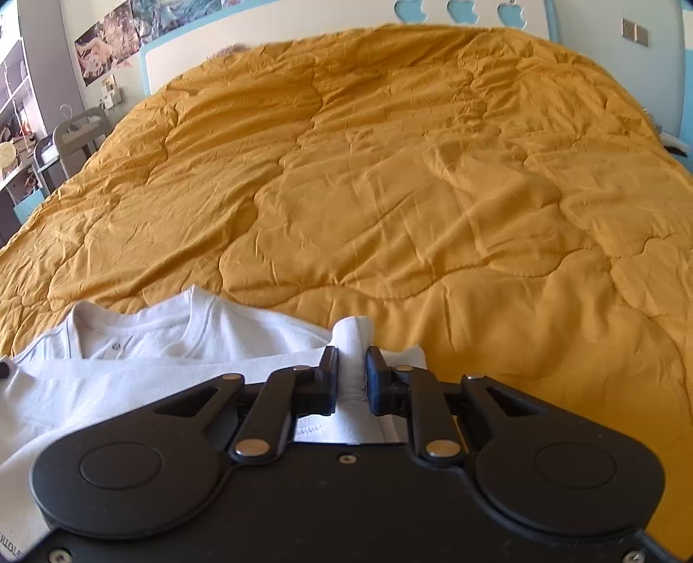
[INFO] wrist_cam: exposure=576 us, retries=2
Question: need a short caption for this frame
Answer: A black two-finger gripper pinches a fold of a white garment on a bed with a mustard-yellow quilted cover.

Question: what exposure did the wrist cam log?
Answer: 576 us

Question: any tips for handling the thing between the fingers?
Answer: It's soft fabric, so keep a firm grip on the fold and lift slowly so it doesn't slip or snag.

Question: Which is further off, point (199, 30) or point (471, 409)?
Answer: point (199, 30)

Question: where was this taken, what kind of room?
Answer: It looks like a bedroom, with a bed filling most of the view and shelves off to the left.

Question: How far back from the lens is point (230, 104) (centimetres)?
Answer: approximately 62.2 centimeters

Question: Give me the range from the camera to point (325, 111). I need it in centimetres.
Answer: approximately 62.1 centimeters

